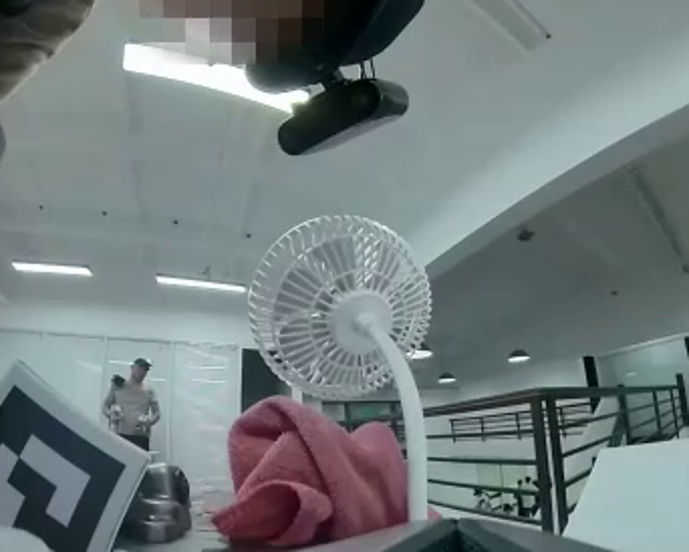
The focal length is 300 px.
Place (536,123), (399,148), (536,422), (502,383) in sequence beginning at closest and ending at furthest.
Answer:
(536,422) → (536,123) → (399,148) → (502,383)

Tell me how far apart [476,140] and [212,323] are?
15.336 ft

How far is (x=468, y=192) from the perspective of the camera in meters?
2.190

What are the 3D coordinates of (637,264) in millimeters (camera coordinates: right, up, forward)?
(4886, 552, 3745)

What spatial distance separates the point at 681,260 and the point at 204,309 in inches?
326.38

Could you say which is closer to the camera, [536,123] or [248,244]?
[536,123]

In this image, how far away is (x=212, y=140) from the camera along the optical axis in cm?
338.4

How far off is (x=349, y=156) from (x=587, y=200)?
283.9 cm

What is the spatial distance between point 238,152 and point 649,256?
610.1cm

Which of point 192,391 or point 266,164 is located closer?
point 266,164

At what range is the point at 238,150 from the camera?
11.460ft

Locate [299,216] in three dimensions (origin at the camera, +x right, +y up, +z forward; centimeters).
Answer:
(-61.6, 79.9, 438.7)

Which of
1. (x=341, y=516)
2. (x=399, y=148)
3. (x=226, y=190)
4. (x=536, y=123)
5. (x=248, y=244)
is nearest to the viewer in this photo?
(x=341, y=516)

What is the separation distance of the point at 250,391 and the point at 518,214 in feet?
16.461

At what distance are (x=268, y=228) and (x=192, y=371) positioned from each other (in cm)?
251.1

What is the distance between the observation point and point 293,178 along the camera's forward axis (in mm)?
3810

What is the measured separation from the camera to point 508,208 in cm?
173.9

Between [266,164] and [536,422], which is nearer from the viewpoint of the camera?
[536,422]

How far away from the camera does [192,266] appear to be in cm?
552.7

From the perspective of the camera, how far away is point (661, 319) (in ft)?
11.884

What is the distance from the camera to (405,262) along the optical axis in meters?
0.239

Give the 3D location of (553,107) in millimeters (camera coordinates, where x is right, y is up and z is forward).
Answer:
(1185, 1162, 1600)

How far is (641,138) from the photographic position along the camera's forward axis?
104.1 cm
